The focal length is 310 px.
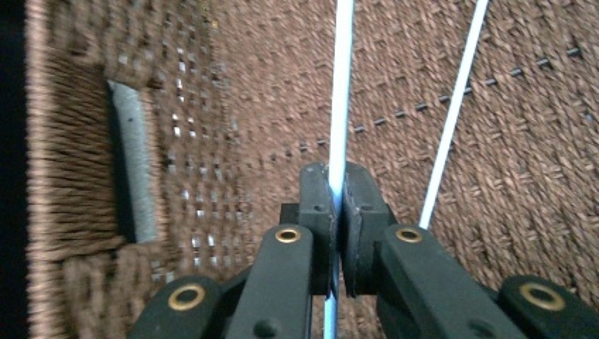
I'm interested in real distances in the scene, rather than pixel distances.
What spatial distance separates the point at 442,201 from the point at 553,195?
0.156 ft

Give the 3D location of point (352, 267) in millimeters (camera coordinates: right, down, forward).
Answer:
(14, 26, 81)

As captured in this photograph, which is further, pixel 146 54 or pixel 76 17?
pixel 146 54

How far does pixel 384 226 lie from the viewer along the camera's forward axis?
0.08m

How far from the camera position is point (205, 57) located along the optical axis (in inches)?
8.66

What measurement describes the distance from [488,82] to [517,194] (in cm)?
5.9

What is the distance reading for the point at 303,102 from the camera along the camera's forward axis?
20.3cm

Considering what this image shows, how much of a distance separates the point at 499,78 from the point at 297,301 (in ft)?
0.54

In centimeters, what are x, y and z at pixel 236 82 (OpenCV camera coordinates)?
(-4.7, -6.4, 22.5)

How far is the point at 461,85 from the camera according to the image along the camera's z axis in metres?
0.17

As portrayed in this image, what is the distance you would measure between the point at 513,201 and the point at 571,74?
66 mm

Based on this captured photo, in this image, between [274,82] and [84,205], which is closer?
[84,205]

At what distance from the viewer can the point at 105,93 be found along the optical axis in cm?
14.1

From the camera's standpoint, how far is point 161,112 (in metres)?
0.17

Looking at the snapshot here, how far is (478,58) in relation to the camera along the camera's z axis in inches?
6.40

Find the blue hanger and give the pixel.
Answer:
(344, 91)

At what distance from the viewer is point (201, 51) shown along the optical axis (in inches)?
8.54

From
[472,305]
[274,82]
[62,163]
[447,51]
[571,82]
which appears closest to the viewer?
[472,305]
